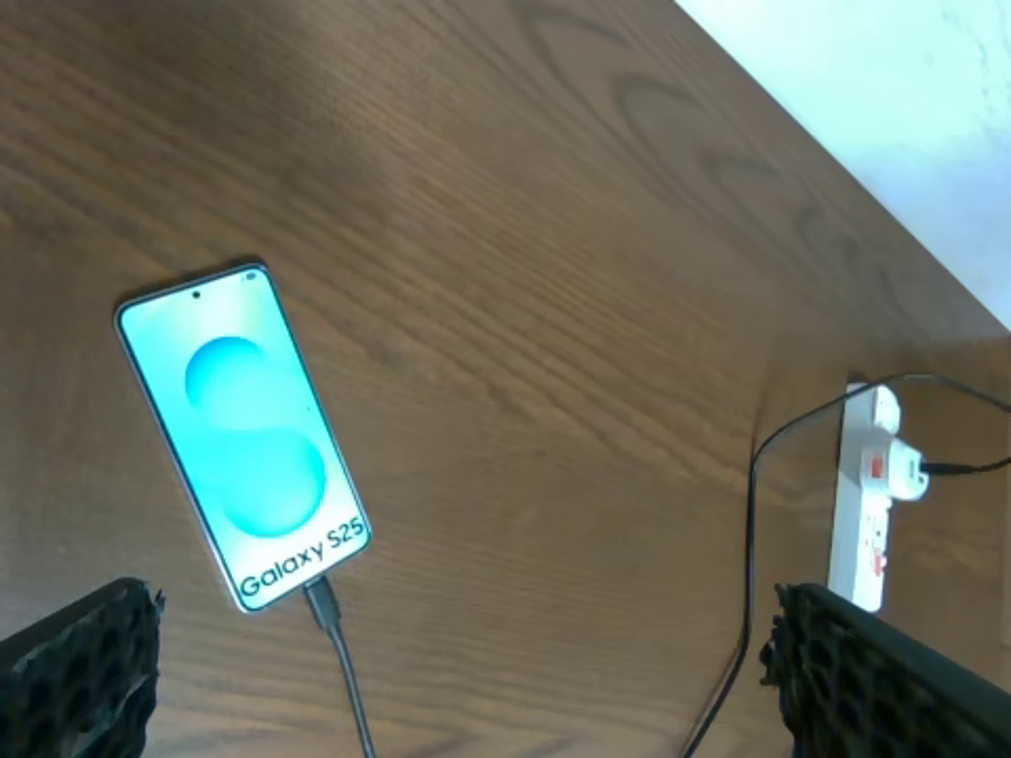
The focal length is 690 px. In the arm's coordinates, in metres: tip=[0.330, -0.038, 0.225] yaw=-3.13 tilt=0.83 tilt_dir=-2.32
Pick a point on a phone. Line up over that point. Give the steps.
Phone: pixel (209, 340)
Spot straight below the gripper: (123, 507)
Error right in the image ≈ 0.028 m
Error up in the image ≈ 0.072 m
Image right, in the arm's axes = (cos(yaw), sin(yaw)) = (cos(-3.13), sin(-3.13)) = (-1.000, -0.012)
Image up, in the arm's axes = (-sin(yaw), cos(yaw)) = (0.012, -1.000)
Move = error right · image right + error up · image up = 0.028 · (-1.000, -0.012) + 0.072 · (0.012, -1.000) = (-0.027, -0.072) m
Target = tip + move = (0.330, -0.038) + (-0.027, -0.072) = (0.303, -0.110) m
Length of the move = √((-0.027)² + (-0.072)²) = 0.077 m
Lined up before the move (within 0.02 m)? 0.077 ≥ 0.02, so no
